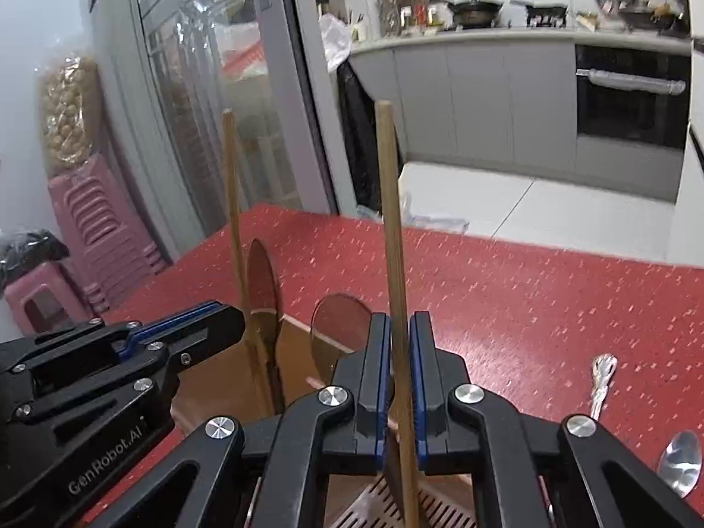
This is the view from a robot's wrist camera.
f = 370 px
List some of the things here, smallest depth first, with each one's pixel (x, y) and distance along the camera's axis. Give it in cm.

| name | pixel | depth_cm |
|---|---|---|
| black plastic bag | [357, 107] | 84.9 |
| pink plastic stool | [113, 254] | 110.5 |
| black built-in oven | [636, 95] | 128.5 |

